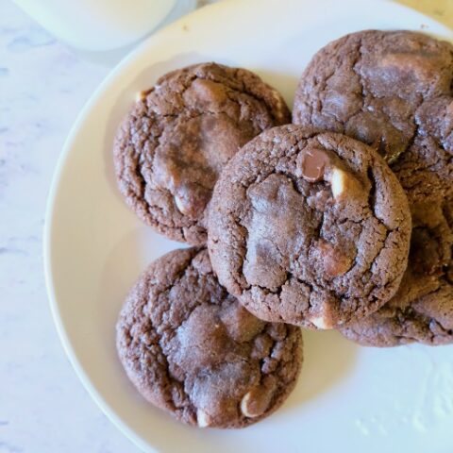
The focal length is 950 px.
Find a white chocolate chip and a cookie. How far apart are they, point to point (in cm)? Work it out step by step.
White chocolate chip: pixel (338, 182), depth ≈ 34.8 cm
Cookie: pixel (310, 227), depth ≈ 35.2 cm
Difference across the image ≈ 1.9 cm
Depth difference = 35.2 − 34.8 = 0.4 cm
Total distance = √(difference across the image² + depth difference²) = √(1.9² + 0.4²) = 1.9 cm
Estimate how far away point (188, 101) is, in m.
0.394
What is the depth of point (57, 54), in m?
0.442
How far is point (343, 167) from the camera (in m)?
0.352
